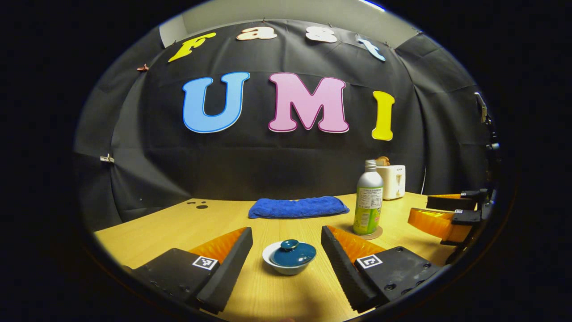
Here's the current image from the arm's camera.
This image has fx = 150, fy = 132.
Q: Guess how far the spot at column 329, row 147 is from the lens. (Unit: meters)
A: 0.656 m
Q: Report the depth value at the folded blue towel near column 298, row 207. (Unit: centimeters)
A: 51.1 cm
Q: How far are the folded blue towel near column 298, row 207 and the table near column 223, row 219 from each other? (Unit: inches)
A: 11.0 in
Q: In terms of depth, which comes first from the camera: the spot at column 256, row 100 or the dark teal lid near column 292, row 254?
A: The dark teal lid near column 292, row 254
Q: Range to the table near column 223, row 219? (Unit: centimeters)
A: 43.8 cm
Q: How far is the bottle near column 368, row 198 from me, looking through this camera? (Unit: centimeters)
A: 26.5 cm
